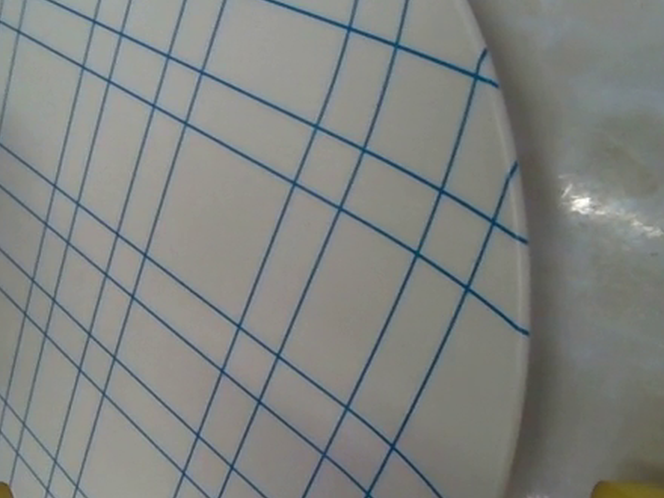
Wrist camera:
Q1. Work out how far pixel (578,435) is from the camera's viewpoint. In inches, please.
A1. 4.0 in

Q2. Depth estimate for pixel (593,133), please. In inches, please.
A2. 3.9 in

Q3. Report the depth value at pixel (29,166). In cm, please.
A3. 18.8 cm

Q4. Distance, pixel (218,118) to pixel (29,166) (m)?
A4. 0.083 m

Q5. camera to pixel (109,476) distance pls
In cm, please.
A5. 17.1 cm

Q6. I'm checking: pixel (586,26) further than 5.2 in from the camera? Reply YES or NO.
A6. NO

